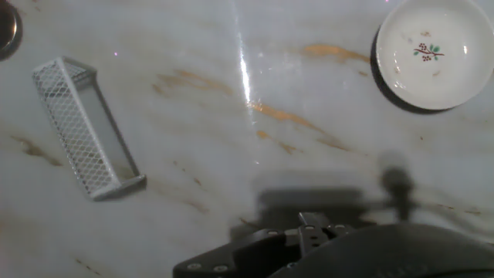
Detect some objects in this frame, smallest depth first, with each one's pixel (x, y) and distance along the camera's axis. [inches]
- white metal mesh rack: [101, 162]; 10.7 in
- white ceramic bowl: [431, 54]; 12.6 in
- dark brown round object: [11, 28]; 12.8 in

